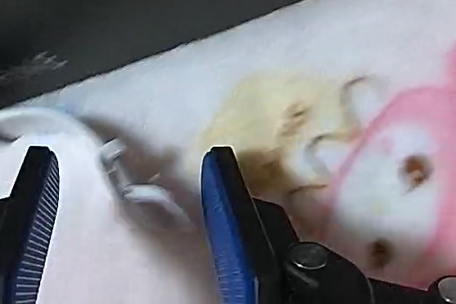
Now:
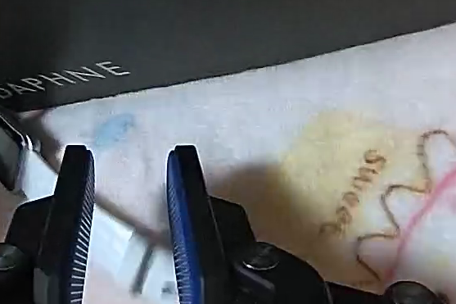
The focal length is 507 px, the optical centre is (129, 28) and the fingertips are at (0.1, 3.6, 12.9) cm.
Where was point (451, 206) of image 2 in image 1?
[381, 150]
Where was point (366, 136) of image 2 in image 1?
[289, 91]
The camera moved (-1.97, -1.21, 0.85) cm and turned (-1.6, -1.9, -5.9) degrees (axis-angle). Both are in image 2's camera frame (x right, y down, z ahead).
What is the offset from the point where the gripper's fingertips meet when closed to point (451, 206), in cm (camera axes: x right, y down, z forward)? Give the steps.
Match in image 1: (381, 150)
Lens distortion: too large to triangulate
Depth by eye: about 11.3 cm
Right of the camera: about 8.9 cm
Down from the camera: about 4.9 cm
From the fingertips = (right, down, depth) - fingertips = (8.9, 4.9, 11.3) - (0.1, 3.6, 12.9) = (8.8, 1.3, -1.6) cm
Between the fingers? no
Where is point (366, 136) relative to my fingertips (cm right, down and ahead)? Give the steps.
Match in image 1: (289, 91)
Lens distortion: too large to triangulate
Depth by eye: about 13.5 cm
Right of the camera: about 7.0 cm
Down from the camera: about 3.2 cm
From the fingertips = (right, down, depth) - fingertips = (7.0, 3.2, 13.5) - (0.1, 3.6, 12.9) = (6.9, -0.4, 0.6) cm
Between the fingers? no
